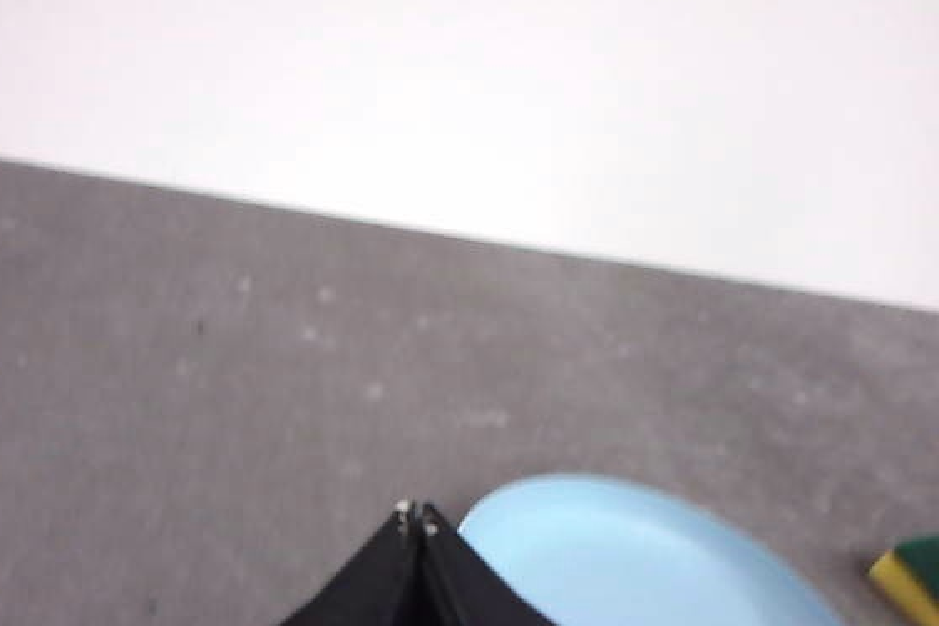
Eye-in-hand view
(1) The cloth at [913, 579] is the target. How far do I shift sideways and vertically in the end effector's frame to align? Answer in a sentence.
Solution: Go 279 mm right and 185 mm down.
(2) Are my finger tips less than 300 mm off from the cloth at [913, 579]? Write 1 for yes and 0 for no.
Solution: 0
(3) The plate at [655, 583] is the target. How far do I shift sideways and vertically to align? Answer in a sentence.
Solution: You'd go 124 mm right and 167 mm down.
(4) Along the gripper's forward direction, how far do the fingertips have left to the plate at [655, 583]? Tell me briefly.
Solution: 218 mm in the pointing direction.
